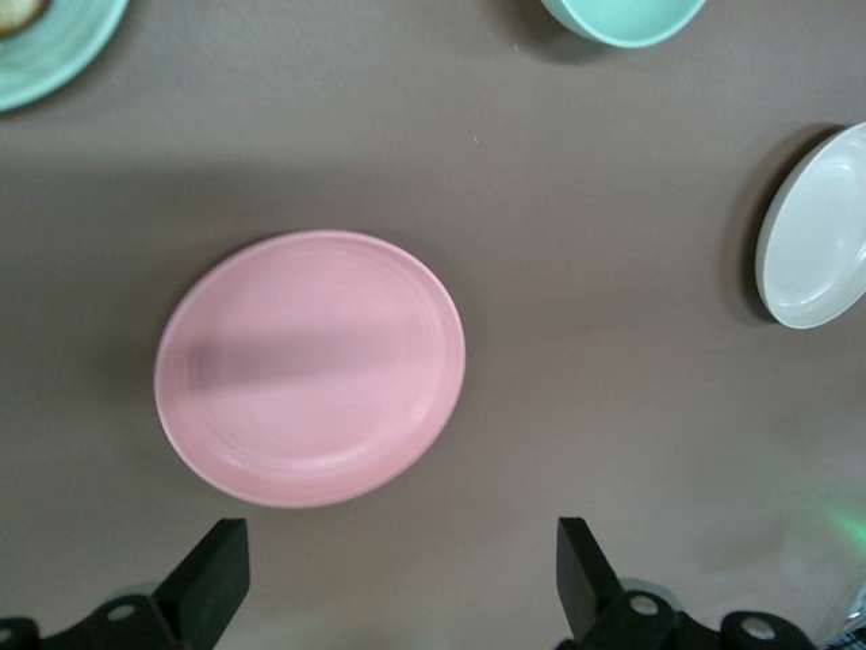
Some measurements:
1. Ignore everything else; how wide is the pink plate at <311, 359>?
about 19.6 centimeters
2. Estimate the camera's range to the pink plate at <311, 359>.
about 35.6 centimeters
